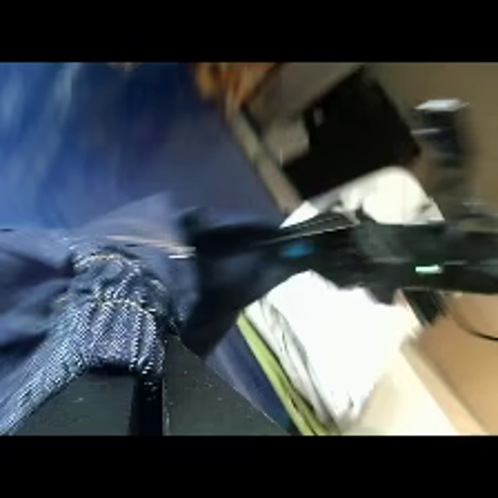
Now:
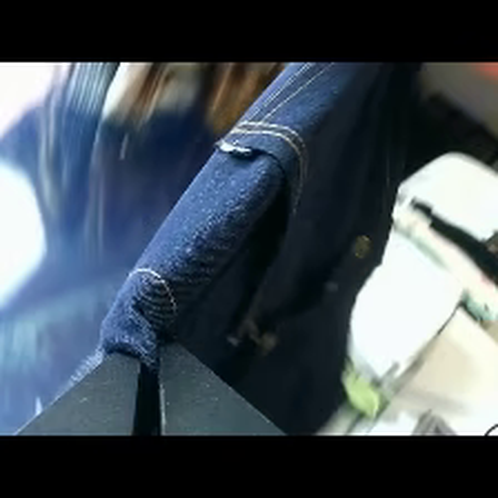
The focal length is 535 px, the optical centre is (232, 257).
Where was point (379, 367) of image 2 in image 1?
[338, 405]
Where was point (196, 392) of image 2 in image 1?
on the gripper
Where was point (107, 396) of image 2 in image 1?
on the gripper
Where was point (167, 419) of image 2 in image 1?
on the gripper
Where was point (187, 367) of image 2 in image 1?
on the gripper
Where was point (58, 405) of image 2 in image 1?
on the gripper
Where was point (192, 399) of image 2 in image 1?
on the gripper
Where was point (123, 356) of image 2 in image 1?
on the gripper
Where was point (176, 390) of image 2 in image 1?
on the gripper
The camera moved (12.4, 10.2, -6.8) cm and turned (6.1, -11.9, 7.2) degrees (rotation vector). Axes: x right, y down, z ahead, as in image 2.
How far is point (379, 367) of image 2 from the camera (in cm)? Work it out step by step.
Same point in image 1: (338, 405)
Lens distortion: small
With the camera's turn undone = (338, 405) rotated by (-6.1, 11.9, -7.2) degrees = (491, 458)
Disparity in x = 491 - 379 = 112 px
Pixels from centre = 491 - 232 = 259 px
Depth = (focal length * move right - pixels from centre * move ahead) / disparity = (535 * 12.4 - 259 * (-6.8)) / 112 = (6634 - (-1761.2)) / 112 = 8395.2 / 112 = 75.0 cm
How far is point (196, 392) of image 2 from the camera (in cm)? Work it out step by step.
Same point in image 1: it moves with the camera, so can't triangulate
Estimated depth ~ 11.7 cm
